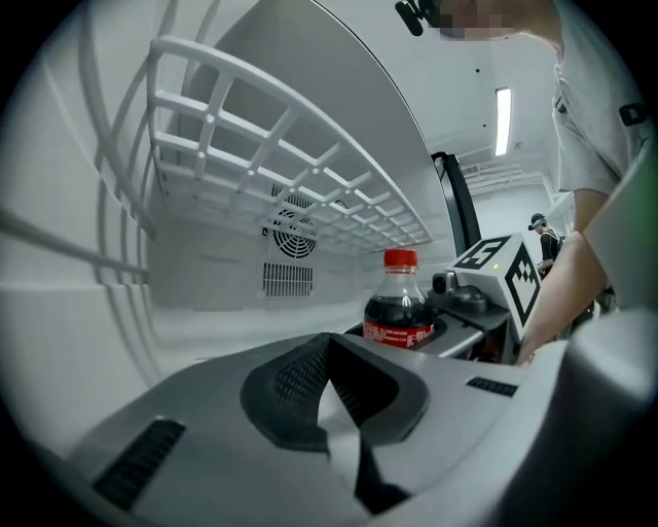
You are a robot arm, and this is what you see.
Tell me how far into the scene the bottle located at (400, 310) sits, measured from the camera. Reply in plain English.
Roughly 4.4 in.
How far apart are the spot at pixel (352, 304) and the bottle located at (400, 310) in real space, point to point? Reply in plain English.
Around 9.3 in, point to point.
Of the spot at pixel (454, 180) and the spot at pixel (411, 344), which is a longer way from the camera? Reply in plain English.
That would be the spot at pixel (454, 180).
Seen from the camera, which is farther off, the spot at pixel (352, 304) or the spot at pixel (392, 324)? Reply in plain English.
I think the spot at pixel (352, 304).
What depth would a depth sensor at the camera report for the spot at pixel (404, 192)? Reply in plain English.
It's about 11.3 in away.
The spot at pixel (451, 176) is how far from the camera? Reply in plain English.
Its depth is about 9.4 in.
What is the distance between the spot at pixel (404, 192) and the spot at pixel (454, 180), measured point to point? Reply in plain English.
It comes to 4.3 in.
